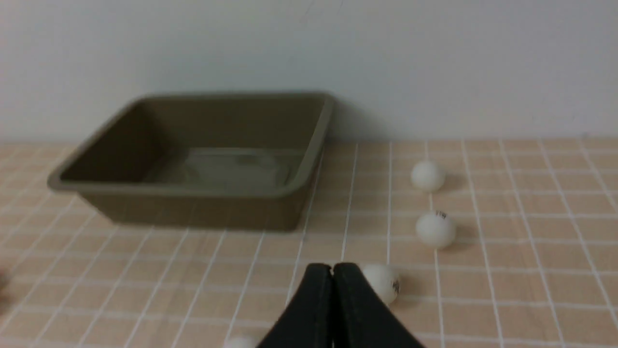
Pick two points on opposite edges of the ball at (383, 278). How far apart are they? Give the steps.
Real span: about 3.5 cm
Edge pixels: (373, 264), (396, 298)
Span in the image = sqrt((396 - 373)^2 + (298 - 264)^2) = 41 px
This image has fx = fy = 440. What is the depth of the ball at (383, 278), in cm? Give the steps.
Depth = focal length * real span / span in the image = 440 * 3.5 / 41 = 37.6 cm
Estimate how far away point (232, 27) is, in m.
0.563
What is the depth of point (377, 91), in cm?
58.5
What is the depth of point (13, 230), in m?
0.565
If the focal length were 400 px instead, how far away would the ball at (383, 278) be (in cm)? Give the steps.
Depth = focal length * real span / span in the image = 400 * 3.5 / 41 = 34.1 cm
